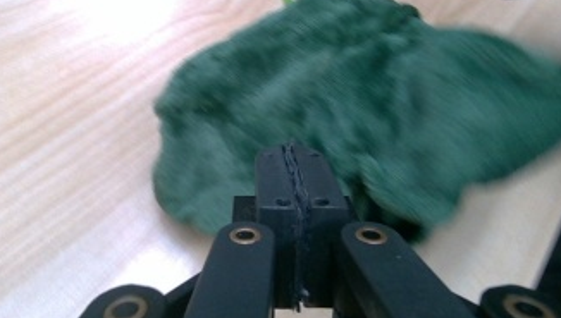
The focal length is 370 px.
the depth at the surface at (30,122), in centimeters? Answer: Relative to the camera, the surface at (30,122) sits at a depth of 19 centimeters.
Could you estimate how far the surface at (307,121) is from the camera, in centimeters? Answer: Relative to the camera, the surface at (307,121) sits at a depth of 18 centimeters.
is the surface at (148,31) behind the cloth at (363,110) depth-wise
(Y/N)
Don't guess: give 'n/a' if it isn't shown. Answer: Y.
